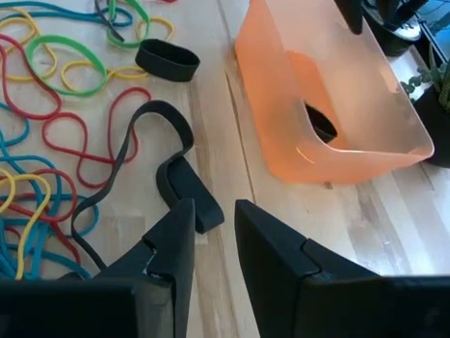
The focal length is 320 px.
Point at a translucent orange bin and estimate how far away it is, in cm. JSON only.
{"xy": [307, 63], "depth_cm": 36.4}
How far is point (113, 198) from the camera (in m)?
0.210
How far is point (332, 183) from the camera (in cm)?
28.8
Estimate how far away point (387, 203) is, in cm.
30.2
